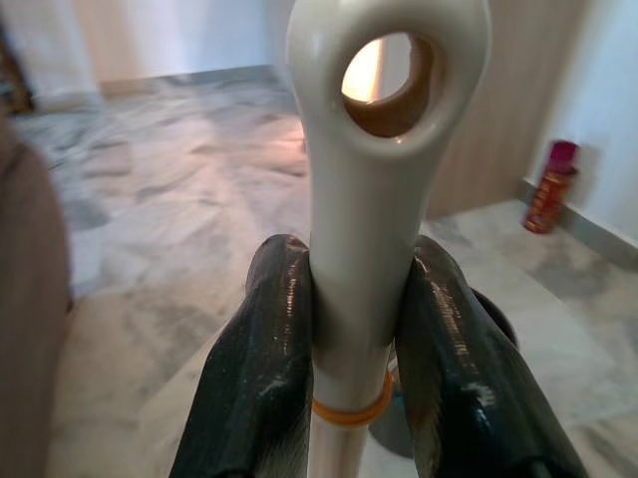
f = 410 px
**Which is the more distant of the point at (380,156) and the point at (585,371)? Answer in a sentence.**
It's the point at (585,371).

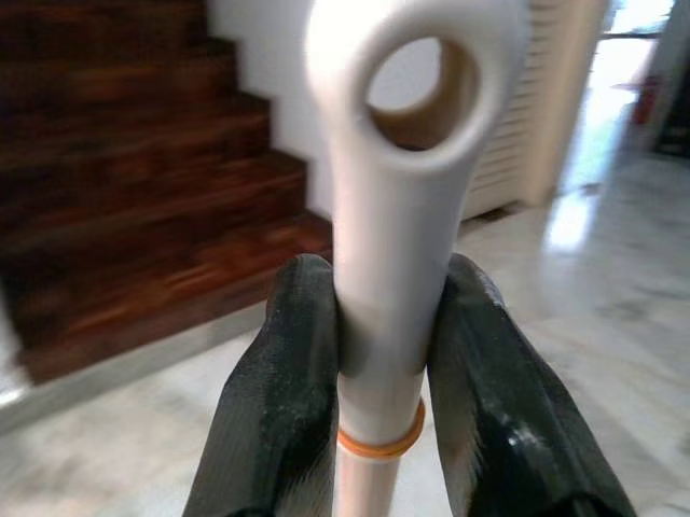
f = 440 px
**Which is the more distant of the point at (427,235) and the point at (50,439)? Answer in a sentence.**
It's the point at (50,439).

